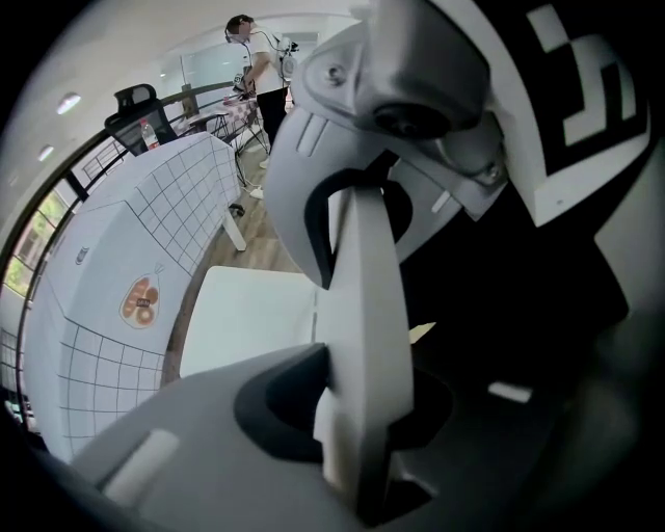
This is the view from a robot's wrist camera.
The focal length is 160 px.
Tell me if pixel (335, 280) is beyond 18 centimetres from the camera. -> Nope
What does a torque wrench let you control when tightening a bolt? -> How much torque is applied
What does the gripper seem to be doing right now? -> Gripping a white object
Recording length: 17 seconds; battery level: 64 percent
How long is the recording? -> The recording is 17 seconds long.
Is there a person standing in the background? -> Yes, someone is standing at the back of the room.
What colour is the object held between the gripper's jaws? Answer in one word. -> White
